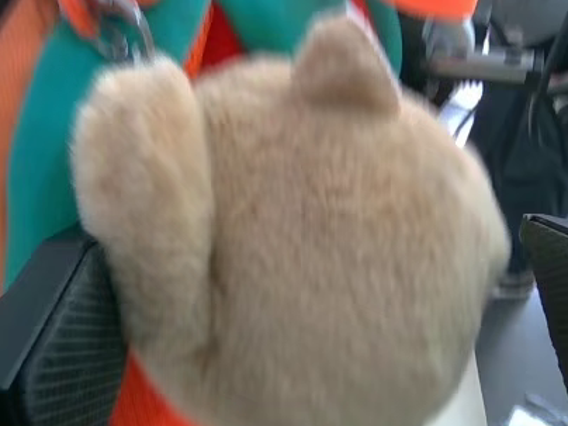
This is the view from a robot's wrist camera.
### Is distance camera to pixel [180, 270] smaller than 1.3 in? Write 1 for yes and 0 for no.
0

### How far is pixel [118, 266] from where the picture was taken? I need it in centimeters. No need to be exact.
8 cm

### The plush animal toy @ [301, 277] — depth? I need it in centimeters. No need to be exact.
8 cm

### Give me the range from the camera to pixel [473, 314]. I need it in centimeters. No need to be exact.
9 cm

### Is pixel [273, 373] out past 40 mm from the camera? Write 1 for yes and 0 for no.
1

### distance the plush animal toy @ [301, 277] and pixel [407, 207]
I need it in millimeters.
19 mm

